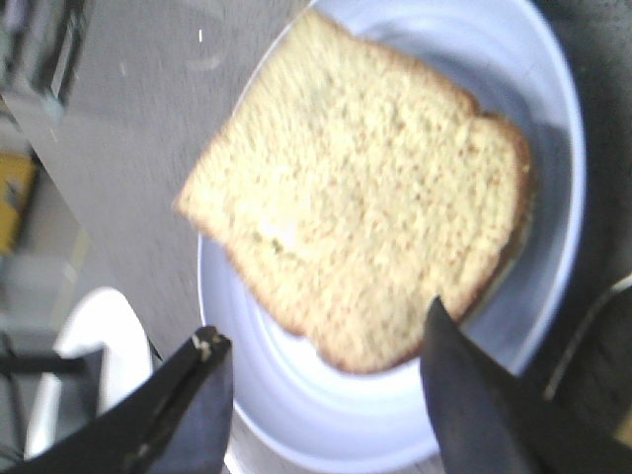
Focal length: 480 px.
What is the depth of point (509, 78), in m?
0.183
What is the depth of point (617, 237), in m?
0.153
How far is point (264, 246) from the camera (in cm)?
18.9
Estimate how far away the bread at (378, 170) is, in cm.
16.5
